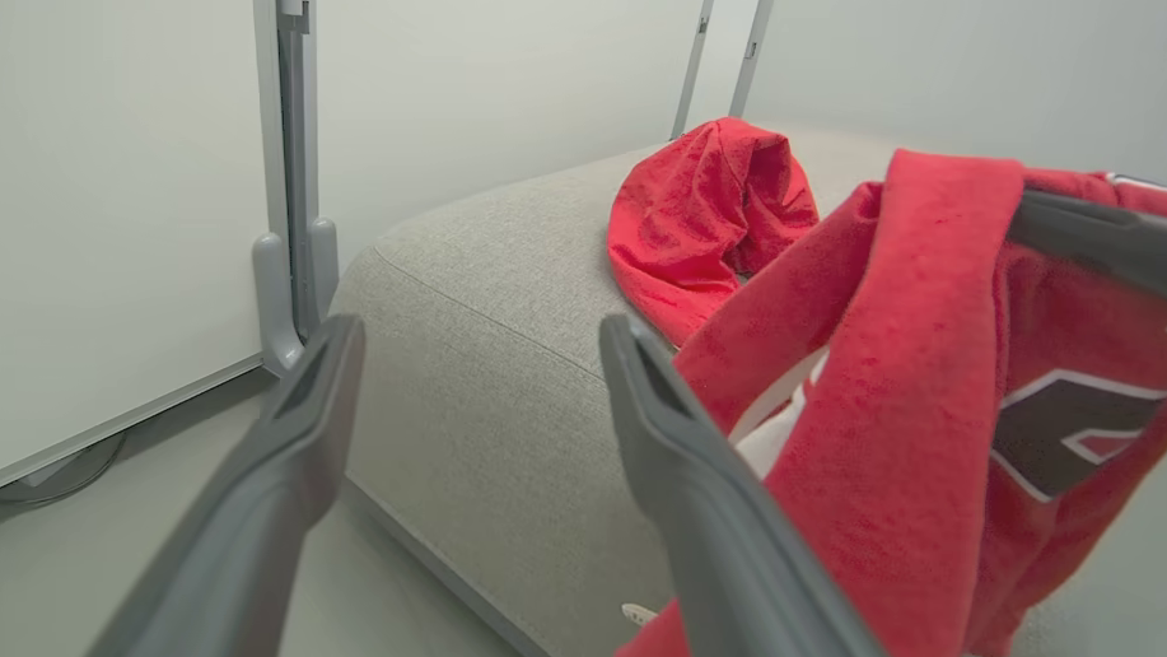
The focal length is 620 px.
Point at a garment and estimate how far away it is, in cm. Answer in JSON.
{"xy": [998, 381], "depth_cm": 14.8}
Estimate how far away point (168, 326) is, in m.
0.679
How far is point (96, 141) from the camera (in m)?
0.557
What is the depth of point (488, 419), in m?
0.423
